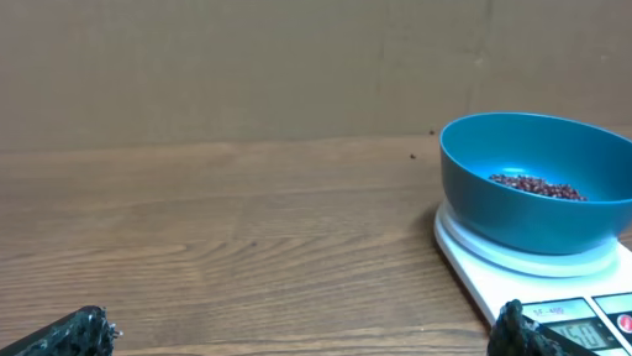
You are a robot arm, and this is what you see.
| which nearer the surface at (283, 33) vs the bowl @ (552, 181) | The bowl @ (552, 181). |
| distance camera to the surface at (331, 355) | 0.280 metres. |
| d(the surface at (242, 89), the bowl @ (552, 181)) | 0.406 metres. |
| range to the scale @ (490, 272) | 0.322 metres. |
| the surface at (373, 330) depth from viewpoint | 0.300 metres. |
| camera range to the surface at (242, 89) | 0.579 metres. |
